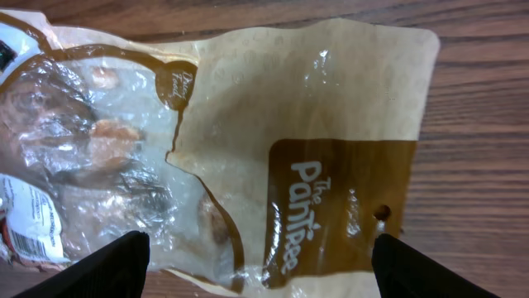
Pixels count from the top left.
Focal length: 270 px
In the gripper's forward direction, the gap from the tips to the printed label @ (34, 222) measures 1.5 in.
In the wrist camera frame, the gripper points at the barcode @ (30, 247) by going down.
In this image, the printed label @ (34, 222) sits on the gripper's left.
